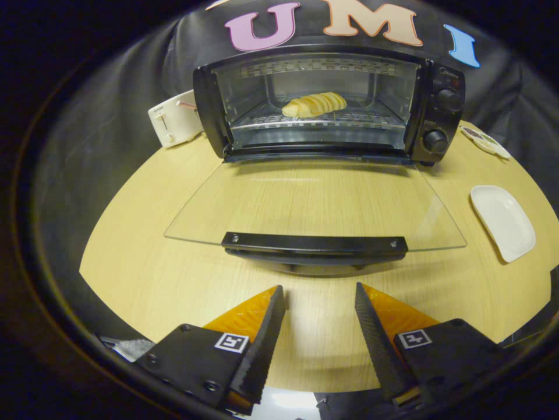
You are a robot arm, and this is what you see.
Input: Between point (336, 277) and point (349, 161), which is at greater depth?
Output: point (349, 161)
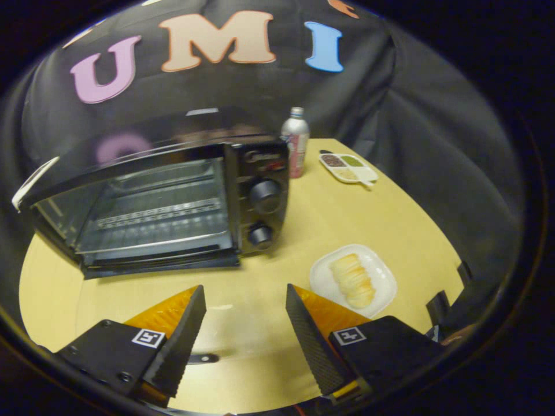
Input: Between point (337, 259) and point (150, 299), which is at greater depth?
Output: point (337, 259)
